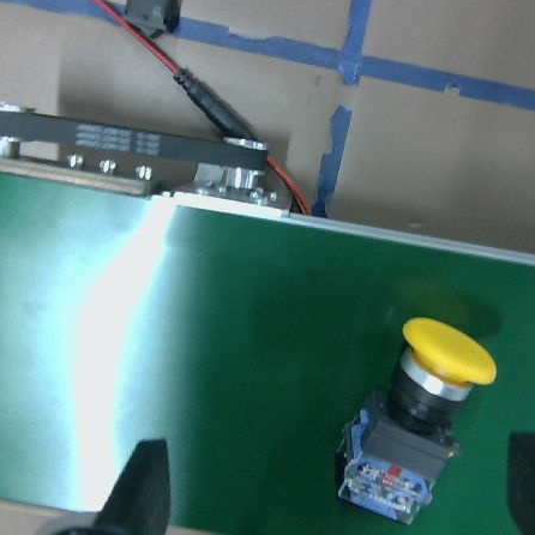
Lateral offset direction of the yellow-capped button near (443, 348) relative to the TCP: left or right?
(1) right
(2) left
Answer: 1
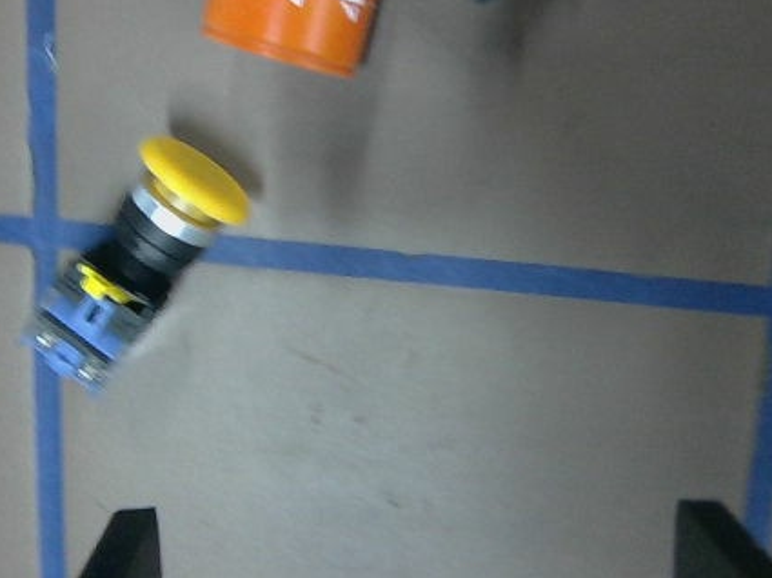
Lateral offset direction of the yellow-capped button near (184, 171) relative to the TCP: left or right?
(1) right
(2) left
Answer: 2
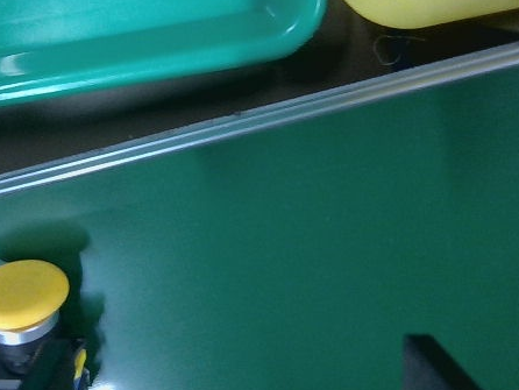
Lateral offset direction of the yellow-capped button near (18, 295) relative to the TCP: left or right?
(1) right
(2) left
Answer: 2
